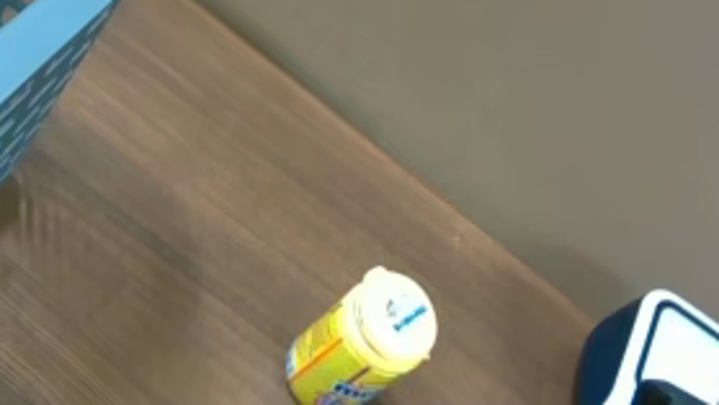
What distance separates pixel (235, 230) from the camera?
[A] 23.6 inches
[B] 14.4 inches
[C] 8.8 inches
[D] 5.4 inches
[A]
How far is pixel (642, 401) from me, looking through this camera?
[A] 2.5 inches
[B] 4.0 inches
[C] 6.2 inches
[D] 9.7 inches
[B]
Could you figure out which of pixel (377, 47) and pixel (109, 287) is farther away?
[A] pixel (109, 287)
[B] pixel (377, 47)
[B]
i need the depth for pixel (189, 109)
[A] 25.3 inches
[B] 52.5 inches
[A]
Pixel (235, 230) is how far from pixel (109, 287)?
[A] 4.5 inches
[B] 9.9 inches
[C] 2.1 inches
[A]
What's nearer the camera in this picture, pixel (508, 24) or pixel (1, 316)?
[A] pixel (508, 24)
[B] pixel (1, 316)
[B]
